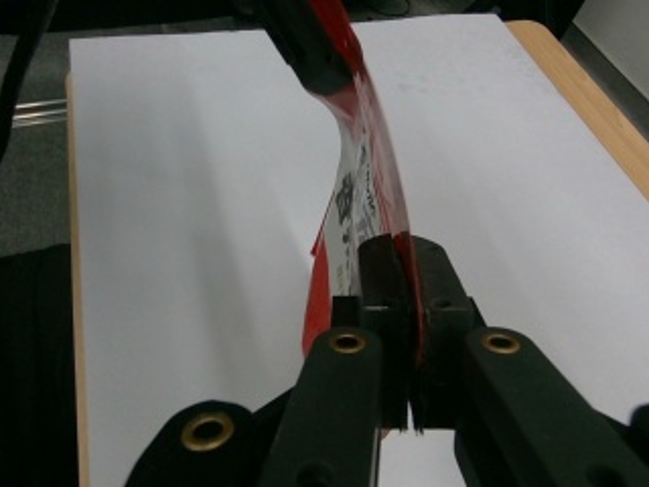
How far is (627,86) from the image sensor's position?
55.23 inches

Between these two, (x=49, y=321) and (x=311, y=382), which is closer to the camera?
(x=311, y=382)

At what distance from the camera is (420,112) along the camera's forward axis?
17.60 inches

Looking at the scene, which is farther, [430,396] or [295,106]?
[295,106]

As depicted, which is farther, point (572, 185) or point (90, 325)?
point (572, 185)

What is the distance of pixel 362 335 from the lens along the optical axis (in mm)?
73

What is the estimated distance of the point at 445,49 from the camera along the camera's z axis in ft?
1.665

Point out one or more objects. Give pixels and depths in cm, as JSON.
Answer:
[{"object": "packet", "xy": [370, 203], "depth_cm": 12.3}]

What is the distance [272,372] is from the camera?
296mm

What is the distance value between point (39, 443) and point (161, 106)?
29.3 centimetres

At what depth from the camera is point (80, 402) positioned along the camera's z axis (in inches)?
11.17

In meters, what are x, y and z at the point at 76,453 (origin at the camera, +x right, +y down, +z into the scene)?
(-0.181, 0.154, 0.335)

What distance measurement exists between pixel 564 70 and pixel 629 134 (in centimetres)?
11.8

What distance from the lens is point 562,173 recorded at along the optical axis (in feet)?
1.364

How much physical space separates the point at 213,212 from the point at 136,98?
15.4 cm

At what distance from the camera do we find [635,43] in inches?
53.38

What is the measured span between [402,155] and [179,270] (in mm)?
223

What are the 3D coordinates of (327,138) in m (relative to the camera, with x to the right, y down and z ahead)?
(0.004, -0.099, 0.420)
